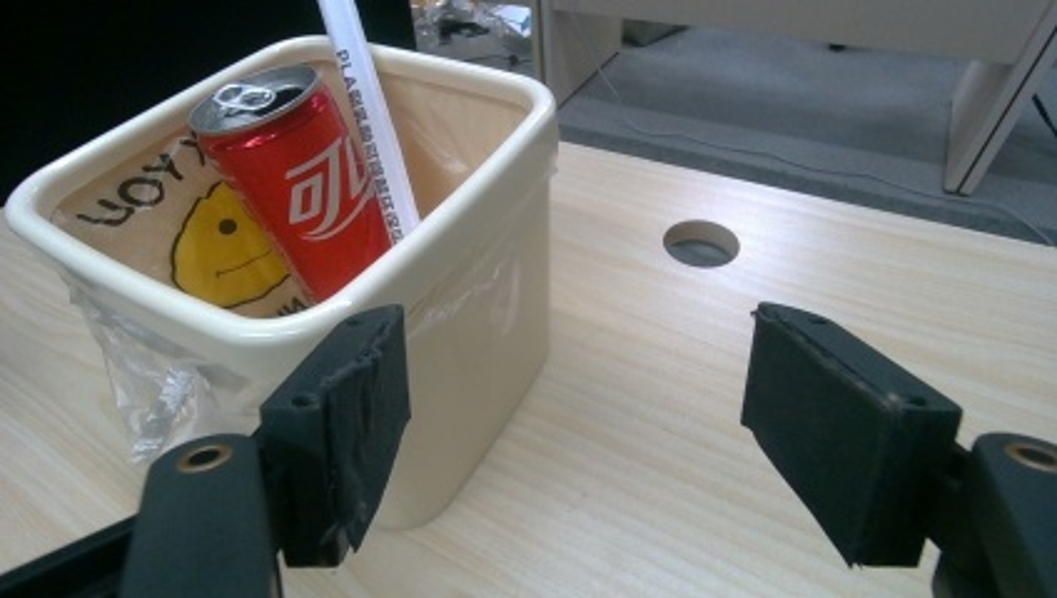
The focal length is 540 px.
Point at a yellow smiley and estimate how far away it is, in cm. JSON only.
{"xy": [230, 255], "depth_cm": 27.1}
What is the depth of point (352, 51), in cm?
24.1
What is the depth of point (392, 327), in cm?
9.0
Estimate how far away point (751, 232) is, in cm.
36.7
